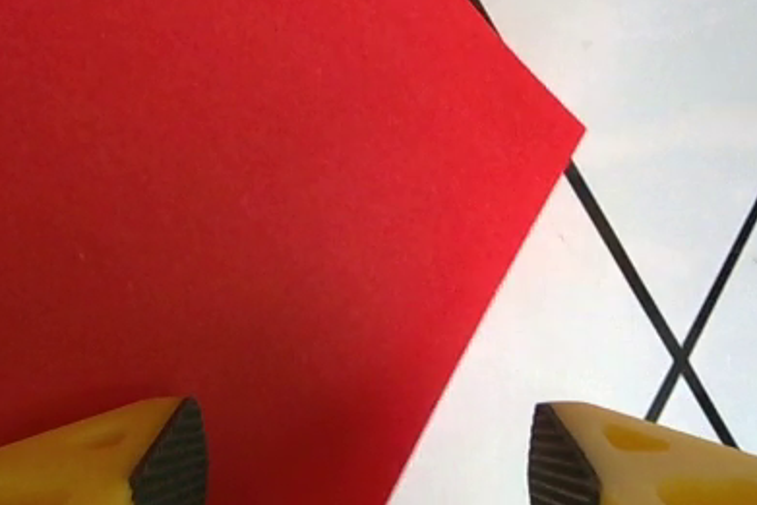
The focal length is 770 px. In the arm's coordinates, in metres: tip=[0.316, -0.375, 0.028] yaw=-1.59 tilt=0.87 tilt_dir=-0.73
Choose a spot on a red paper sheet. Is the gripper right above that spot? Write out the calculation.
Red paper sheet: at (124, 113)
Spot straight below the gripper: (287, 415)
Offset right in the picture ≈ -0.026 m
Offset up in the picture ≈ 0.040 m
Picture right, in the arm's axes = (cos(yaw), sin(yaw)) = (cos(-1.59), sin(-1.59)) = (-0.019, -1.000)
Picture up, in the arm's axes = (-sin(yaw), cos(yaw)) = (1.000, -0.019)
Move = offset right * picture right + offset up * picture up = -0.026 * (-0.019, -1.000) + 0.040 * (1.000, -0.019) = (0.040, 0.025) m
Target = tip + move = (0.316, -0.375) + (0.040, 0.025) = (0.356, -0.350) m
Length of the move = sqrt(0.040^2 + 0.025^2) = 0.047 m
Lined up (within 0.02 m)? 0.047 >= 0.02, so no
